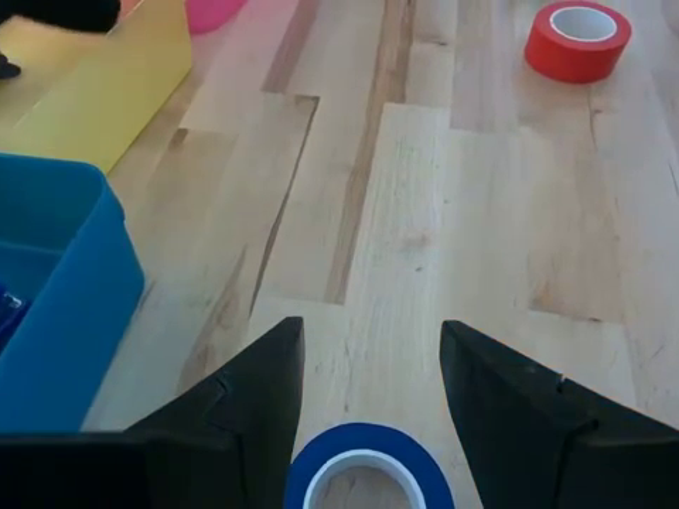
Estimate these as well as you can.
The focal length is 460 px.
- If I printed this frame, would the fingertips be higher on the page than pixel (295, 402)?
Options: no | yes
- yes
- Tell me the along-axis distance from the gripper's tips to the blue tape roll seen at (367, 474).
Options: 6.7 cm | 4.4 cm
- 4.4 cm
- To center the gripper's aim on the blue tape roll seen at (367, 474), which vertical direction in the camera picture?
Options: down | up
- down
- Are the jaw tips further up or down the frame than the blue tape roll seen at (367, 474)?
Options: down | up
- up
